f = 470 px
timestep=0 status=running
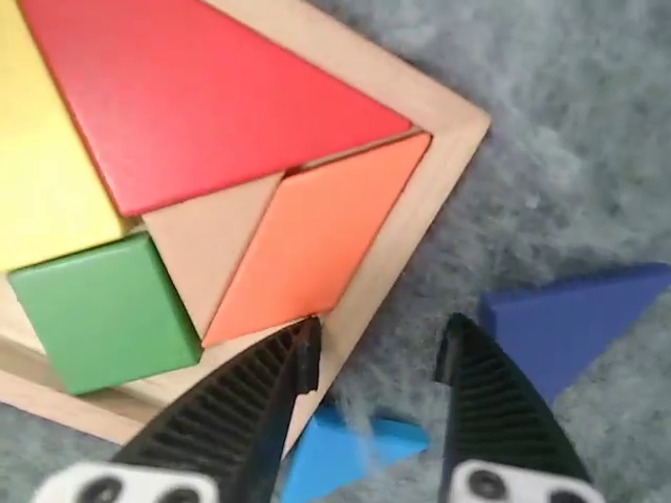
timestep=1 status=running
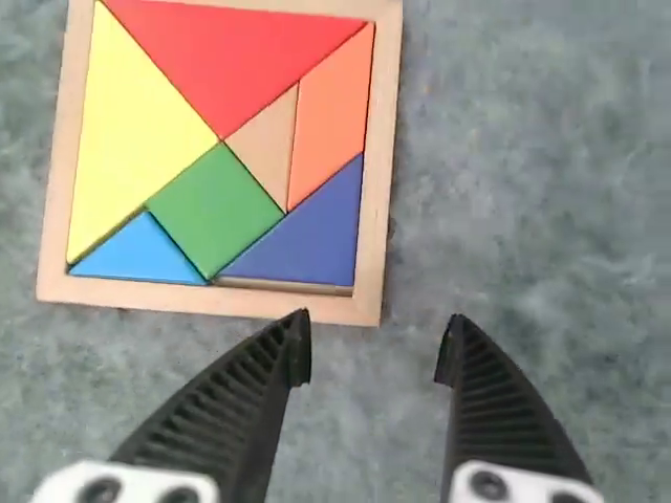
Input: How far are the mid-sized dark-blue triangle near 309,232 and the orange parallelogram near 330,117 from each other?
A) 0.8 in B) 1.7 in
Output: B
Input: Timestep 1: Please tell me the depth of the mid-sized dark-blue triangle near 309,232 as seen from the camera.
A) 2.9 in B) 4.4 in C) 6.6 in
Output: C
